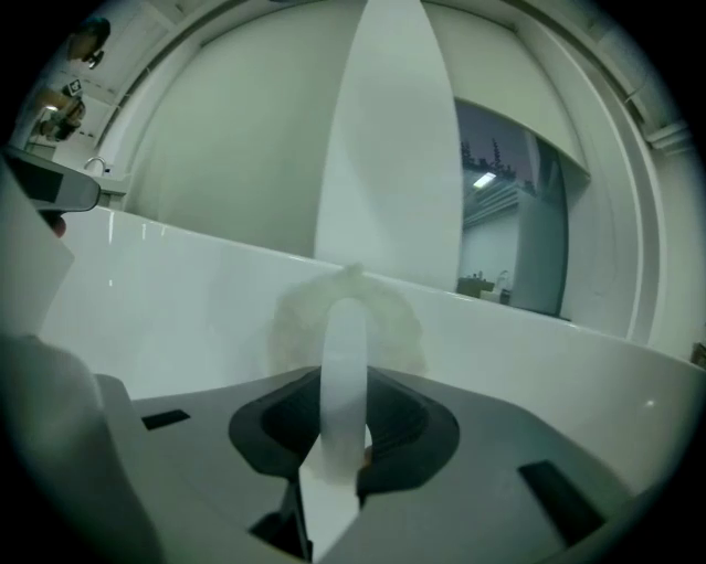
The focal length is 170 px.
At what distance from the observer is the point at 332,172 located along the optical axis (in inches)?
8.97

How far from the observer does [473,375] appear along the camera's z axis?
17.0 cm

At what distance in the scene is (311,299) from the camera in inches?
5.19

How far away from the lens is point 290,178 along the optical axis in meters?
0.39

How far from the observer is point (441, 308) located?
0.17 metres

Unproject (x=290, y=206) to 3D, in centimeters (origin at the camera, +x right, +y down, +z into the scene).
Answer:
(-16.4, -19.5, 39.7)

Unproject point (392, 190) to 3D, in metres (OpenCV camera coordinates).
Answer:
(0.057, -0.133, 0.220)

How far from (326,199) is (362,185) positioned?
5.7cm

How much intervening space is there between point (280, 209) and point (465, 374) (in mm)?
510

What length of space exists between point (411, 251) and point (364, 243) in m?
0.07

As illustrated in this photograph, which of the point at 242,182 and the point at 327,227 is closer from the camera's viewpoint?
the point at 327,227

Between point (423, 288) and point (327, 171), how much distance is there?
21.9 centimetres

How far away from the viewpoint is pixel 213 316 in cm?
20.2

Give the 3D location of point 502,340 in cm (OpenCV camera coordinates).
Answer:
(18.9, 7.4, 16.3)

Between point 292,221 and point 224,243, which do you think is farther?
point 292,221

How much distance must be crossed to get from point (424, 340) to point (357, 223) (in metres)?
0.18

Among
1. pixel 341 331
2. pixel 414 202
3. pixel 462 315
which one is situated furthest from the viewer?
pixel 414 202

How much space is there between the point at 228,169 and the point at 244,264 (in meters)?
0.47

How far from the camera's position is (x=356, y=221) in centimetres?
23.0

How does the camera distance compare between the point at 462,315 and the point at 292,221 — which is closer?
the point at 462,315

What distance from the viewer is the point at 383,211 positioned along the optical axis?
0.22m

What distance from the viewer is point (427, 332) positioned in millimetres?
176

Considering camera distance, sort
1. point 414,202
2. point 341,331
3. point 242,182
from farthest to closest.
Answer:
1. point 242,182
2. point 414,202
3. point 341,331
